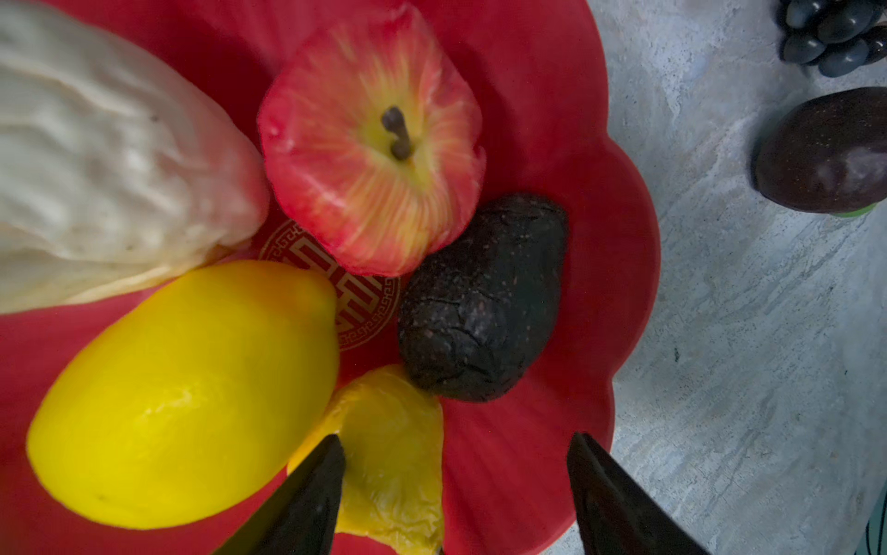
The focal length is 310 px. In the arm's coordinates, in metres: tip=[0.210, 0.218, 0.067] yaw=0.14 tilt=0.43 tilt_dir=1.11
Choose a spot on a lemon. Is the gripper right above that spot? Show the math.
Lemon: at (180, 411)
Spot straight below the gripper: (438, 413)
Gap right in the picture: about -0.070 m
Gap up in the picture: about 0.020 m
Picture right, in the arm's axes = (cos(yaw), sin(yaw)) = (cos(0.14), sin(0.14)) = (0.990, 0.140)
Picture up, in the arm's axes = (-sin(yaw), cos(yaw)) = (-0.140, 0.990)
Move = gap right * picture right + gap up * picture up = -0.070 * (0.990, 0.140) + 0.020 * (-0.140, 0.990) = (-0.072, 0.010) m
Target = tip + move = (0.210, 0.218) + (-0.072, 0.010) = (0.138, 0.228) m
Distance to move = sqrt((-0.072)^2 + 0.010^2) = 0.073 m
Lined up (within 0.02 m)? 0.073 >= 0.02, so no
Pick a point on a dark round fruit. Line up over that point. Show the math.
Dark round fruit: at (802, 49)
Spot straight below the gripper: (438, 413)
Gap right in the picture: about 0.225 m
Gap up in the picture: about 0.163 m
Picture right, in the arm's axes = (cos(yaw), sin(yaw)) = (cos(0.14), sin(0.14)) = (0.990, 0.140)
Picture up, in the arm's axes = (-sin(yaw), cos(yaw)) = (-0.140, 0.990)
Move = gap right * picture right + gap up * picture up = 0.225 * (0.990, 0.140) + 0.163 * (-0.140, 0.990) = (0.200, 0.193) m
Target = tip + move = (0.210, 0.218) + (0.200, 0.193) = (0.410, 0.411) m
Distance to move = sqrt(0.200^2 + 0.193^2) = 0.278 m
Lined up already (within 0.02 m)? 0.278 >= 0.02, so no
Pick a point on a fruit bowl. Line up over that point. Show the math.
Fruit bowl: at (525, 51)
Spot straight below the gripper: (438, 413)
Gap right in the picture: about 0.034 m
Gap up in the picture: about 0.124 m
Picture right, in the arm's axes = (cos(yaw), sin(yaw)) = (cos(0.14), sin(0.14)) = (0.990, 0.140)
Picture up, in the arm's axes = (-sin(yaw), cos(yaw)) = (-0.140, 0.990)
Move = gap right * picture right + gap up * picture up = 0.034 * (0.990, 0.140) + 0.124 * (-0.140, 0.990) = (0.016, 0.128) m
Target = tip + move = (0.210, 0.218) + (0.016, 0.128) = (0.226, 0.346) m
Distance to move = sqrt(0.016^2 + 0.128^2) = 0.129 m
Lined up already (within 0.02 m)? 0.129 >= 0.02, so no
